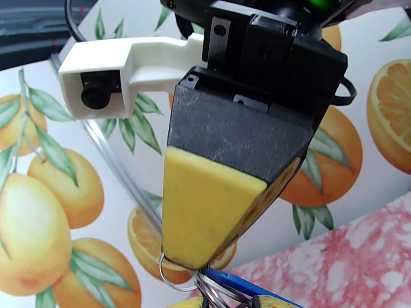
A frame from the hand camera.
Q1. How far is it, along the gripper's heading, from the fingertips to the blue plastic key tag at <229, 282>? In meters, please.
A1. 0.007 m more.

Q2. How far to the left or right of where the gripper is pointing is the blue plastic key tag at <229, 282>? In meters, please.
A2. My estimate is 0.006 m right.

